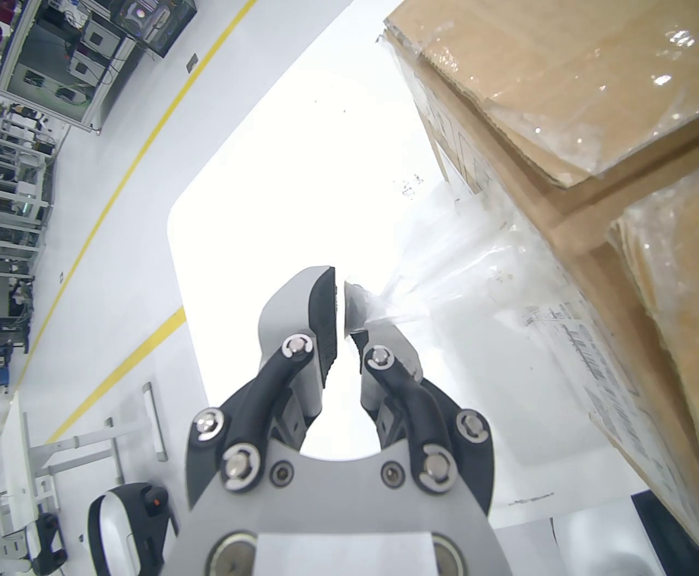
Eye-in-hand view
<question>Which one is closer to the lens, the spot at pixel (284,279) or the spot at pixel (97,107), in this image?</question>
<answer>the spot at pixel (284,279)</answer>
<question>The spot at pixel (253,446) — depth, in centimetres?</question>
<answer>roughly 6.2 cm</answer>
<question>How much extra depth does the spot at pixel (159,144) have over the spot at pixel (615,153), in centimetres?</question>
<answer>roughly 174.6 cm</answer>
